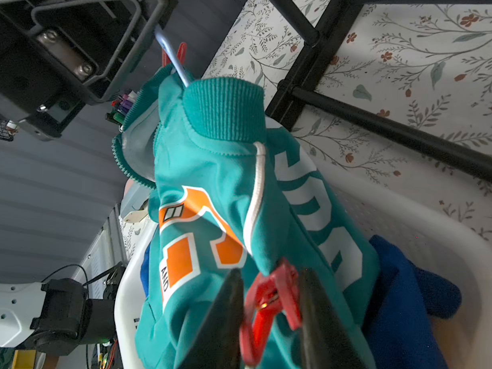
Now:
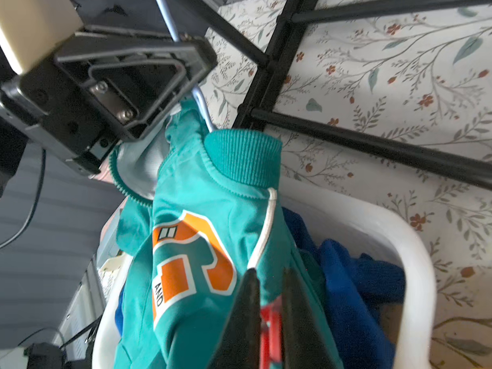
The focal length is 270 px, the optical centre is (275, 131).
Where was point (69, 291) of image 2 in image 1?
[90, 233]
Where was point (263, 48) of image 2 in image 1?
[313, 22]
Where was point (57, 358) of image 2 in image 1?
[79, 294]
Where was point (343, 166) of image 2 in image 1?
[390, 163]
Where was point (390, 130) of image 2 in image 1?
[450, 133]
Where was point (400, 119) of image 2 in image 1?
[465, 122]
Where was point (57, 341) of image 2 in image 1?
[81, 278]
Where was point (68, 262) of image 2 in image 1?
[90, 207]
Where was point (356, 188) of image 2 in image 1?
[402, 188]
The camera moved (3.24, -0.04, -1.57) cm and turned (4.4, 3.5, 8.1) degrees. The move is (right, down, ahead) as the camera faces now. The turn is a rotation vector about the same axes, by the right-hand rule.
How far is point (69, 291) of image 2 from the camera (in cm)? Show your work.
Same point in image 1: (90, 233)
Lens distortion: small, but non-square pixels can throw off triangulation
Depth by eye ≈ 68.4 cm
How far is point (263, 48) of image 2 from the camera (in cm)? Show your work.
Same point in image 1: (313, 22)
Lens distortion: small, but non-square pixels can throw off triangulation
Depth by eye ≈ 52.0 cm
